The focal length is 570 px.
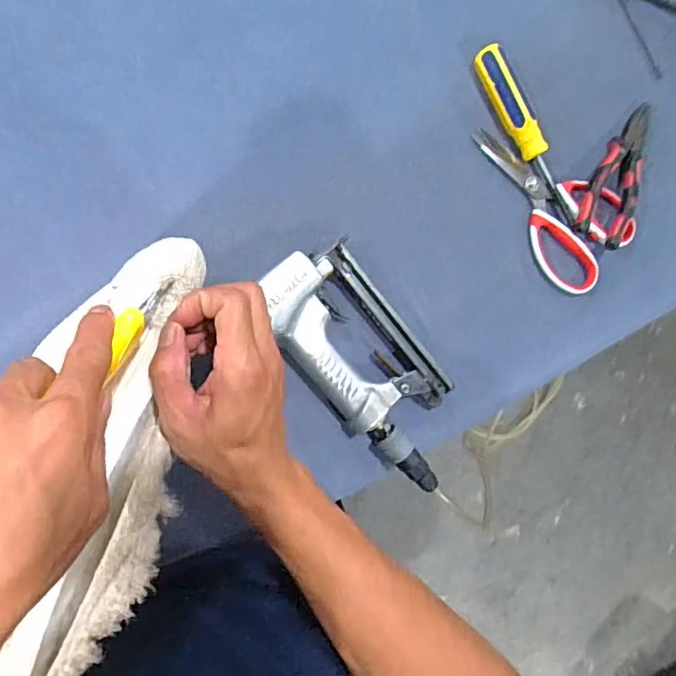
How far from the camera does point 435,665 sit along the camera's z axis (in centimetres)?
31.7

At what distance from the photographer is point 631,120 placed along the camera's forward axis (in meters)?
0.59

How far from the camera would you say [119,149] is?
0.51 meters

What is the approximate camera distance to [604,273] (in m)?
0.58

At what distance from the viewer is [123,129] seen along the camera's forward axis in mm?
512

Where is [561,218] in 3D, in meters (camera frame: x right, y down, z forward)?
(0.221, -0.118, 0.562)

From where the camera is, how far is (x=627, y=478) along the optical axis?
1406 mm

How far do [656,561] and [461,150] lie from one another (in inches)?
51.69

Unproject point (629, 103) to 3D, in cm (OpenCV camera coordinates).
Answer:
(30.1, -24.2, 58.7)

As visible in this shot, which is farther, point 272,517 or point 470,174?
point 470,174

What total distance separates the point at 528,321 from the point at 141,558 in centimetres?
42.8

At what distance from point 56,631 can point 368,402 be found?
0.952 ft

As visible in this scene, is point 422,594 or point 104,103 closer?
point 422,594

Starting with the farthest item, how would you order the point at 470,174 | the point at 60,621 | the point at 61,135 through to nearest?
the point at 470,174
the point at 61,135
the point at 60,621

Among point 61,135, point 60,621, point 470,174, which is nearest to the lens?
point 60,621

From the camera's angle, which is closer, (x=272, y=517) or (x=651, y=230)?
(x=272, y=517)

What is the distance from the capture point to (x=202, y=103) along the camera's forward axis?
20.92 inches

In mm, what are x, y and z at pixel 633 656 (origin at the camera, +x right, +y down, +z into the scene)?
(699, 753, 1343)

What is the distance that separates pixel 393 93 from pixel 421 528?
1008 millimetres

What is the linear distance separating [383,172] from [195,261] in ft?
0.86

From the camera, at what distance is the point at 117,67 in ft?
1.68

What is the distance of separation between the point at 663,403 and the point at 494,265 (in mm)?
1080

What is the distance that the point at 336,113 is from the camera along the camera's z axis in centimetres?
54.1
